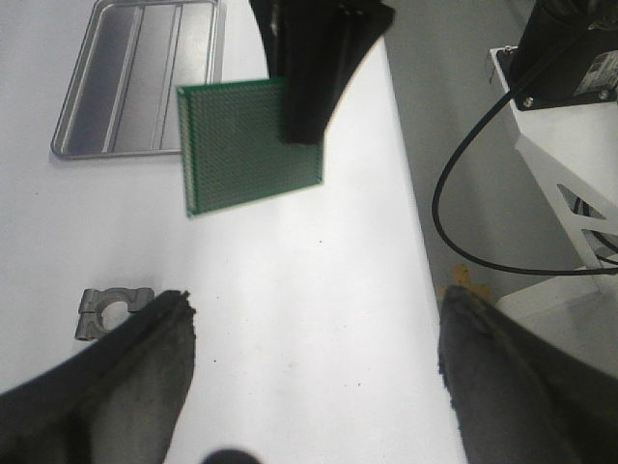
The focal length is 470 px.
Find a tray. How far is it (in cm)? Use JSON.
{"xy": [145, 47], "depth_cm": 52.5}
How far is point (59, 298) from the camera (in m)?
0.375
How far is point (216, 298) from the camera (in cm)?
37.0
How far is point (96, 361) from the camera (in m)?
0.081
